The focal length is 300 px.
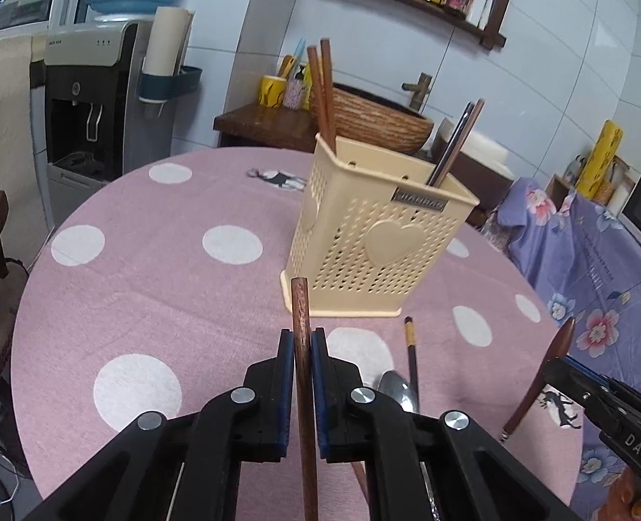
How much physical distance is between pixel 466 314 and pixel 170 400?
0.356m

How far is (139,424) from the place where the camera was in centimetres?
5.6

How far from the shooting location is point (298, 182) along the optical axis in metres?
0.507

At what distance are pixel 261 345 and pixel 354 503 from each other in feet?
0.495

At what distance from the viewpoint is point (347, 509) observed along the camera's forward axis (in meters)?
0.156

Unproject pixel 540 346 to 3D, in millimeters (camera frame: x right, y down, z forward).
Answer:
(348, 133, 367)

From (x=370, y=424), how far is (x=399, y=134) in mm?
766

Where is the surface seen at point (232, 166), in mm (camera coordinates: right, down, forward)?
(-150, -163, 486)

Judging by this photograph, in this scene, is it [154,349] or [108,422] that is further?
[154,349]

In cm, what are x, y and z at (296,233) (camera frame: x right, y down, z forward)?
(-2.2, -2.5, 27.8)

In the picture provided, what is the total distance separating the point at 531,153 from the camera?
1.002m

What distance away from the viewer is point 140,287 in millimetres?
246

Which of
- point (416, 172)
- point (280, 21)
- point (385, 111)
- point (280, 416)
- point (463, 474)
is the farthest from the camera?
point (280, 21)

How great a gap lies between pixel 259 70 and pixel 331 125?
836mm

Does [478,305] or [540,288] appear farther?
[540,288]

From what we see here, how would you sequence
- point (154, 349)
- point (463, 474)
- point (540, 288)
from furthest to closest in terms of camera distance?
point (540, 288)
point (154, 349)
point (463, 474)

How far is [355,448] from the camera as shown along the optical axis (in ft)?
0.204

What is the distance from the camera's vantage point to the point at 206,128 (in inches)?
30.85

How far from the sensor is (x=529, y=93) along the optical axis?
0.858 meters

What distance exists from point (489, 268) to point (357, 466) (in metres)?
0.437

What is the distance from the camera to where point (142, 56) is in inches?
18.72

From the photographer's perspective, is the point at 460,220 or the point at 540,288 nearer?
the point at 460,220

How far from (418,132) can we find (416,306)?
0.572m
